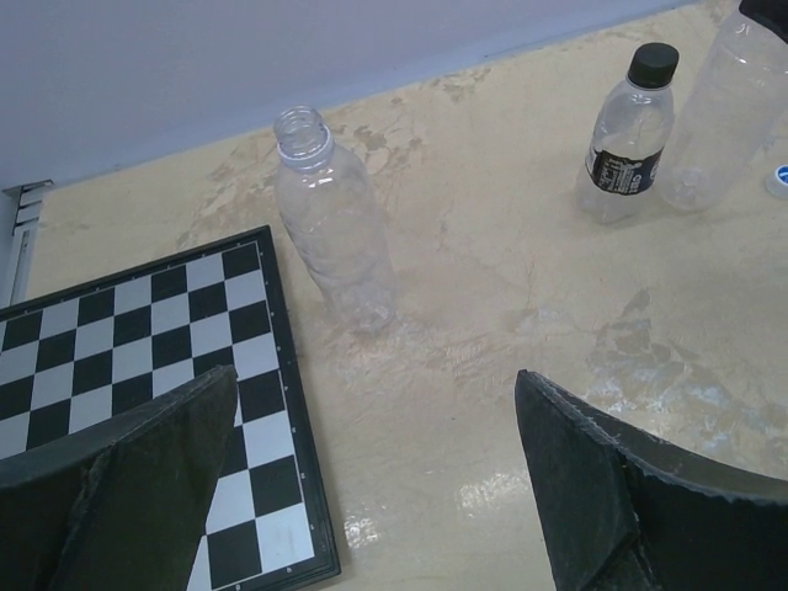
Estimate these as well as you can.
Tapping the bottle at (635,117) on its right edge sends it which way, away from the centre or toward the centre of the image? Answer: toward the centre
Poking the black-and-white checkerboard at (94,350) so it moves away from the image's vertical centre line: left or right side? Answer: right
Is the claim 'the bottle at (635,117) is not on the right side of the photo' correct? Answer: no
